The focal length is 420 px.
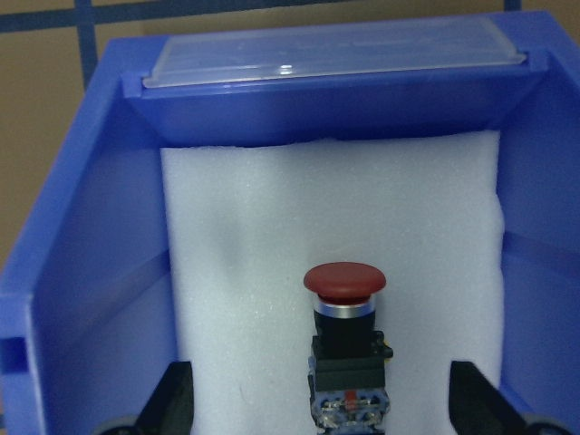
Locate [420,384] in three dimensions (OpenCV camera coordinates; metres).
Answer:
(0.069, 0.089, 0.226)

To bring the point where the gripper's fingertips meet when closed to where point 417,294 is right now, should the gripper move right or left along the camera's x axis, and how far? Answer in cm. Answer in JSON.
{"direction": "right", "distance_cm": 5.3}

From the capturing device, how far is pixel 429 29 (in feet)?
0.60

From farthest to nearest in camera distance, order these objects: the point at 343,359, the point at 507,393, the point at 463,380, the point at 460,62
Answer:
1. the point at 507,393
2. the point at 343,359
3. the point at 460,62
4. the point at 463,380

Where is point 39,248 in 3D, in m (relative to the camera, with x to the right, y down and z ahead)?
(-0.073, 0.009, 0.121)

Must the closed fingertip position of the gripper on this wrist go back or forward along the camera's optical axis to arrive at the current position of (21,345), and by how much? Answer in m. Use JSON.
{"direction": "back", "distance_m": 0.047}

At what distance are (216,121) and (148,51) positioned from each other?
0.136 feet

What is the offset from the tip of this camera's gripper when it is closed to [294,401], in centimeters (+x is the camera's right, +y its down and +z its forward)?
(-1.2, 4.1, 6.7)

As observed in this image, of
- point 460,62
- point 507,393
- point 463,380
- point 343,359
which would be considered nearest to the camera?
point 463,380

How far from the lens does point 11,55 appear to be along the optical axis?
0.24 metres

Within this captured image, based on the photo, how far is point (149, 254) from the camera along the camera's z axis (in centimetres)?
19.4

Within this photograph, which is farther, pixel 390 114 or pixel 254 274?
pixel 254 274

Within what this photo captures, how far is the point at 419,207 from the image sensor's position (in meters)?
0.21

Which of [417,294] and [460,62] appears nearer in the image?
[460,62]

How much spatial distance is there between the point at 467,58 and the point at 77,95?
205 millimetres

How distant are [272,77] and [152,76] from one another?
0.05 m

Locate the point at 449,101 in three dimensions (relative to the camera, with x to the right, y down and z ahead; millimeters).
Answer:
(70, -53, 188)

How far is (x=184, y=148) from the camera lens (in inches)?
8.33

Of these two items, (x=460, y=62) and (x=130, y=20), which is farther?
(x=130, y=20)

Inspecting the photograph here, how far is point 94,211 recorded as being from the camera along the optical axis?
14.7 centimetres

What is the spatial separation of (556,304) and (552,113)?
7.8 cm

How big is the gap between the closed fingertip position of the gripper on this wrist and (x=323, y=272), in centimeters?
5.2

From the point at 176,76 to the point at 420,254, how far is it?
145mm

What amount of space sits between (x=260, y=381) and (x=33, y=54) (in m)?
0.22

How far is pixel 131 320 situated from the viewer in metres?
0.17

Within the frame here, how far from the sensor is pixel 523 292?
19.8cm

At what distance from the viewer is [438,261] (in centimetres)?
21.7
